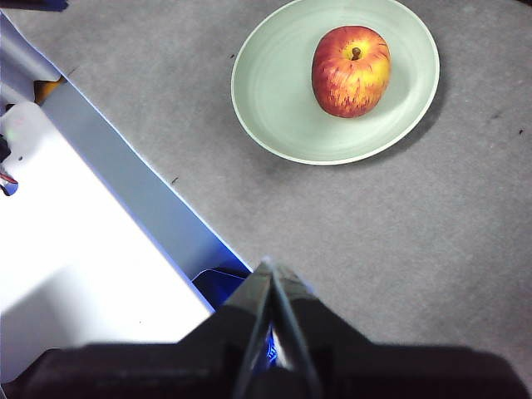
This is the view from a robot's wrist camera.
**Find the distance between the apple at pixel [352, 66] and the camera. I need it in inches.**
12

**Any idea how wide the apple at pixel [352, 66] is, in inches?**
3

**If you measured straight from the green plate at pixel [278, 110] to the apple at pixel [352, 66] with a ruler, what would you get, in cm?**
10

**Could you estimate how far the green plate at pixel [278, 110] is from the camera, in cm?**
39

